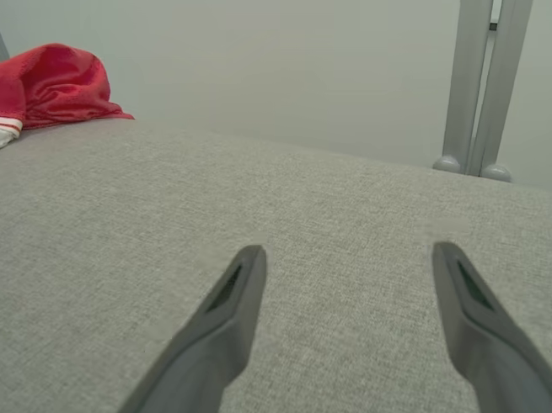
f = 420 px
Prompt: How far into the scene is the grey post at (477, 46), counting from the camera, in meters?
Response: 0.480 meters

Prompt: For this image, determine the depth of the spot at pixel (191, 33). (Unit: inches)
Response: 27.5 inches

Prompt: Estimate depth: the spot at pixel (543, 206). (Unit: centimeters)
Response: 23.3 centimeters

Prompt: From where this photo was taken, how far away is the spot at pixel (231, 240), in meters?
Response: 0.226 meters

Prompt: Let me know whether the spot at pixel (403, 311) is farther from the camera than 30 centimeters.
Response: Nope

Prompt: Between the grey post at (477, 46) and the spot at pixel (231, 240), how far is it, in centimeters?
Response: 42.5 centimeters

